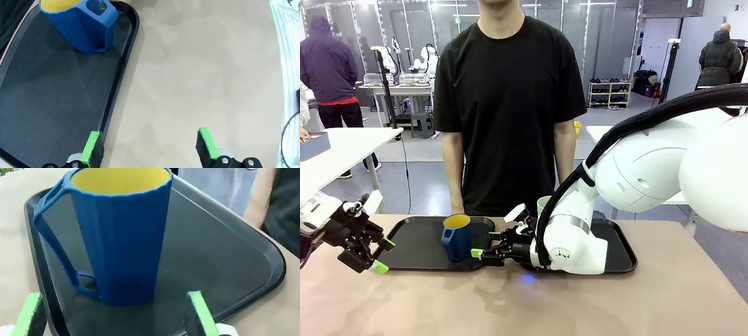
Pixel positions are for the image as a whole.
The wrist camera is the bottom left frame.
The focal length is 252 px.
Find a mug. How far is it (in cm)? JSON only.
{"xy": [119, 234], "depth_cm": 17.1}
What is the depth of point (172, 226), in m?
0.334
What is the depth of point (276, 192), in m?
0.372
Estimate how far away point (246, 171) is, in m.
2.769
